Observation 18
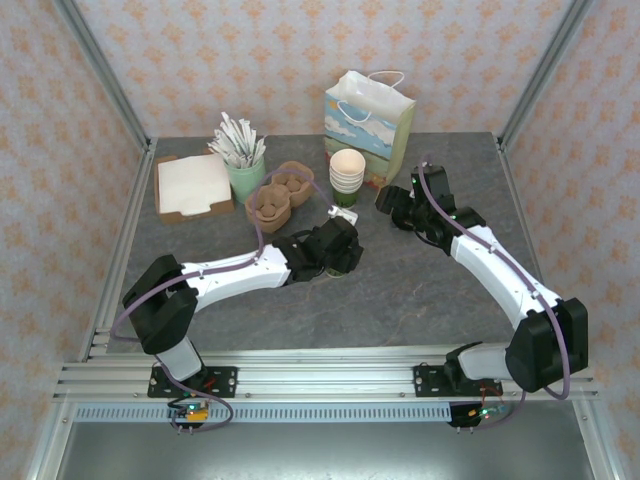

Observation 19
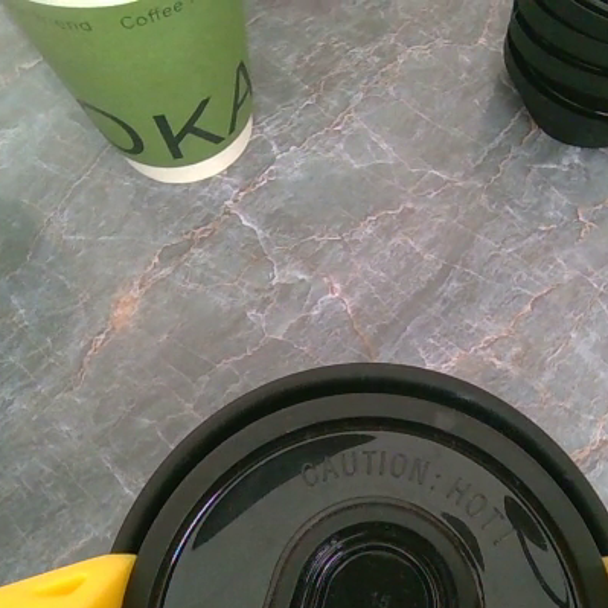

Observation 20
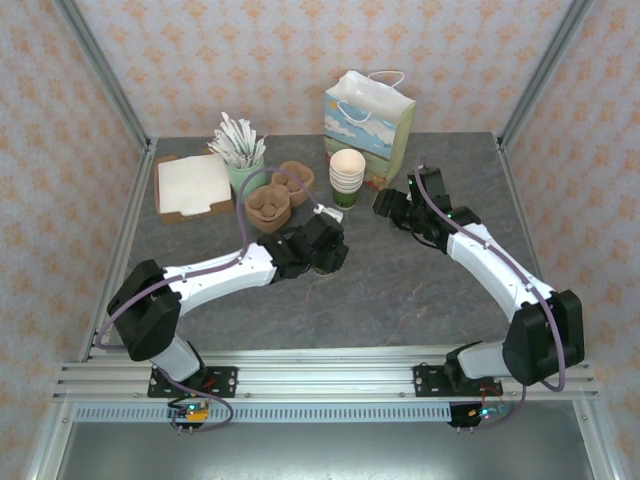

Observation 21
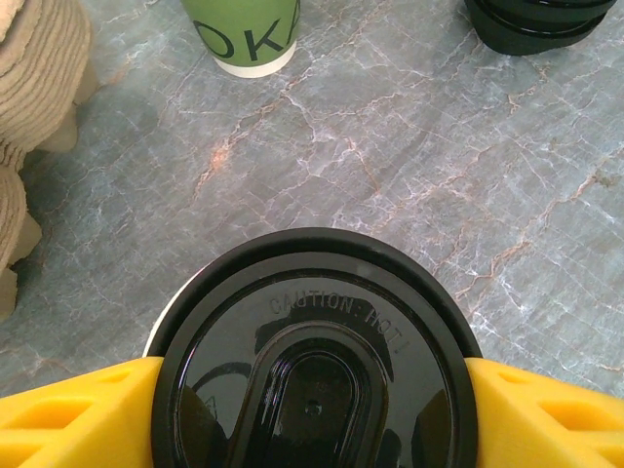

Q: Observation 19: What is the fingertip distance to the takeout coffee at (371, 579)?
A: roughly 0.9cm
